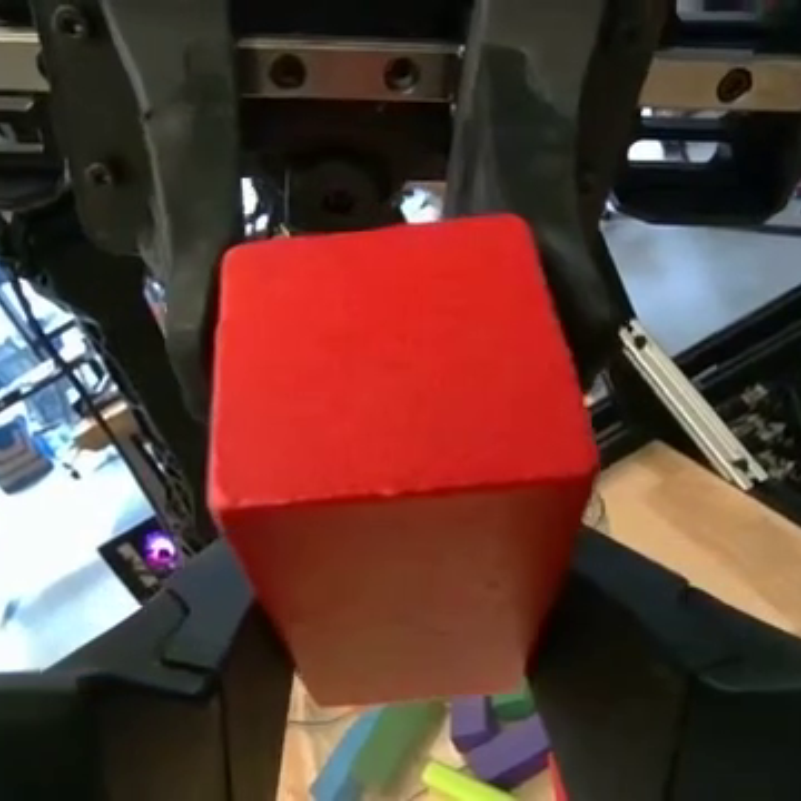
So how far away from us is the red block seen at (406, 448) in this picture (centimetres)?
5.9 centimetres

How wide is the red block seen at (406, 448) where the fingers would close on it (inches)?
1.2 inches

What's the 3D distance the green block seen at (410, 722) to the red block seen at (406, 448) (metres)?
0.449 metres

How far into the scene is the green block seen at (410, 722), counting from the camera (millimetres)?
459 millimetres

